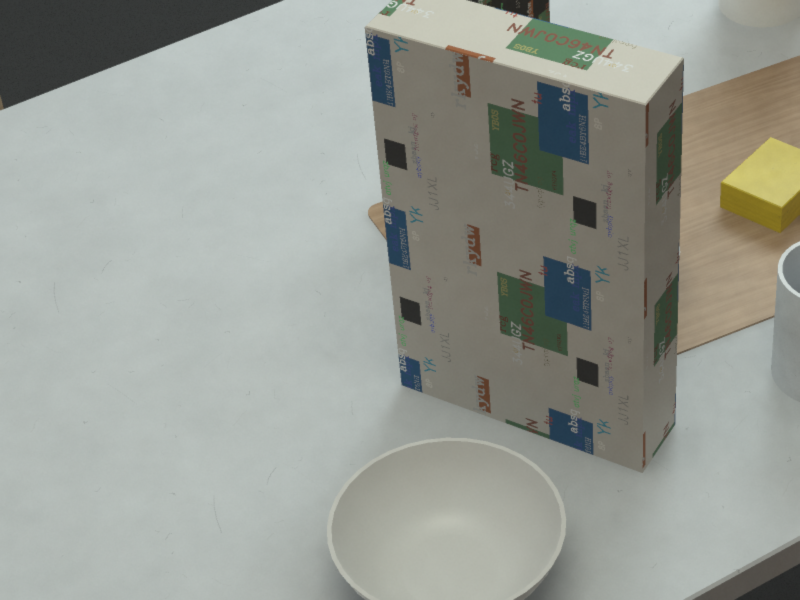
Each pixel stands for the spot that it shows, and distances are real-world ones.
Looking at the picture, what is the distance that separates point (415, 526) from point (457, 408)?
12.1 cm

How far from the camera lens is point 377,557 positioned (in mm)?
1312

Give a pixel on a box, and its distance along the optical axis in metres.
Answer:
[765,186], 1.540 metres

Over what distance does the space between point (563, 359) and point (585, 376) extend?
1.8 cm

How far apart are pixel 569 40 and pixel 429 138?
0.382ft

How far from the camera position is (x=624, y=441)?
1.354m

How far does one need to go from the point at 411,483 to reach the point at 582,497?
0.384 feet

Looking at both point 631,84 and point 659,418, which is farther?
point 659,418

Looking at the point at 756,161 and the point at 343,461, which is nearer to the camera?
the point at 343,461

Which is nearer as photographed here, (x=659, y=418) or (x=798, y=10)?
(x=659, y=418)

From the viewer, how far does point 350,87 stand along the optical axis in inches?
68.00

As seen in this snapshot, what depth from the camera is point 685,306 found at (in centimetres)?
148.4

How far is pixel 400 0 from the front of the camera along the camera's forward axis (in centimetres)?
125.9

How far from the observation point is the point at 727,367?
1436 millimetres

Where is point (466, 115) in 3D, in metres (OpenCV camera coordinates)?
(0.041, -0.114, 1.242)

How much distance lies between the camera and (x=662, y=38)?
1.747 m

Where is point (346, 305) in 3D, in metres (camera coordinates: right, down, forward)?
(-0.041, 0.004, 1.516)

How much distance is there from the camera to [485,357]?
1.377m
